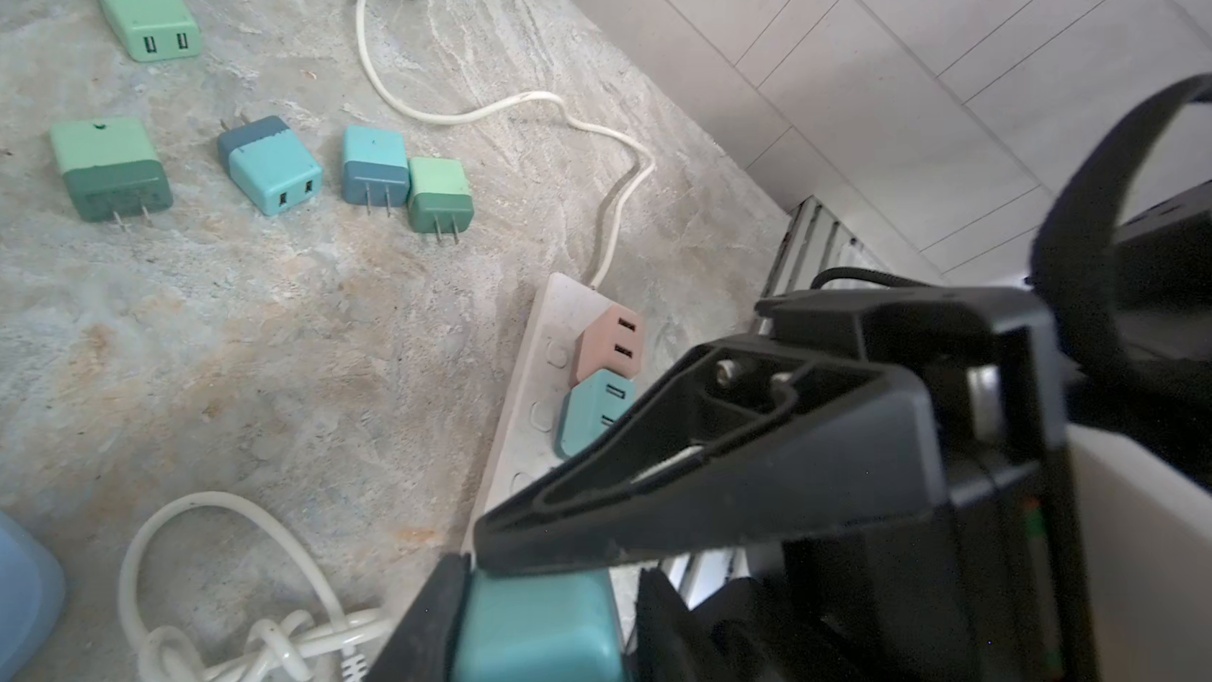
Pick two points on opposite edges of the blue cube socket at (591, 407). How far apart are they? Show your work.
True size ≈ 5.1 cm
Endpoints: (556, 440), (623, 378)
Size in pixels = √((623 − 556)² + (440 − 378)²) = 91 px
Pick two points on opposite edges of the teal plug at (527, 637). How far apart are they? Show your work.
True size ≈ 2.3 cm
Endpoints: (458, 637), (620, 637)
Size in pixels = 620 − 458 = 162 px
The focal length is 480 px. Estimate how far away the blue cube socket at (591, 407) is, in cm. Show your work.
Distance from the camera = focal length × true size ÷ size in pixels = 480 × 5.1 ÷ 91 = 26.9 cm
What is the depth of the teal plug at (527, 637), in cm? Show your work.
Distance from the camera = focal length × true size ÷ size in pixels = 480 × 2.3 ÷ 162 = 6.8 cm
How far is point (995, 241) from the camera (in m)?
0.55
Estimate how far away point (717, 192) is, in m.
0.54
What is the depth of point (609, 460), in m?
0.11
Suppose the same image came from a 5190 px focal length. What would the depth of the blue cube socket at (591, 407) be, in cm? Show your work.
Distance from the camera = focal length × true size ÷ size in pixels = 5190 × 5.1 ÷ 91 = 290.9 cm
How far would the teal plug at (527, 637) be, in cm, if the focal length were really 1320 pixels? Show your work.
Distance from the camera = focal length × true size ÷ size in pixels = 1320 × 2.3 ÷ 162 = 18.7 cm
